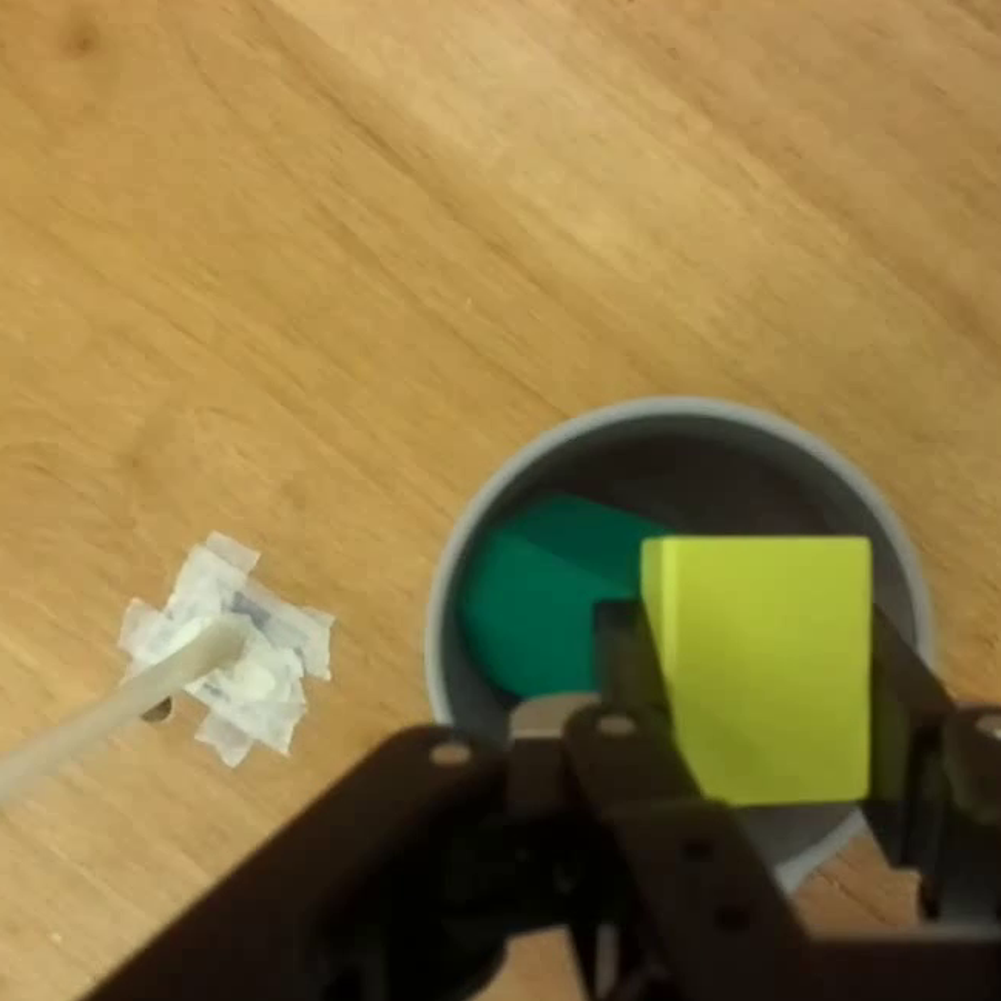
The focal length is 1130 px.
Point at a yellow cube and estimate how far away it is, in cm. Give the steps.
Position in the image: (767, 682)
Edge pixels: (757, 537), (757, 805)
Size in the image = 805 - 537 = 268 px
Physical size ~ 3.6 cm
Depth = focal length * physical size / size in the image = 1130 * 3.6 / 268 = 15.2 cm
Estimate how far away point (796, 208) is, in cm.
23.8
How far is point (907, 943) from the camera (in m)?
0.10
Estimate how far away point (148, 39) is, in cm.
25.2
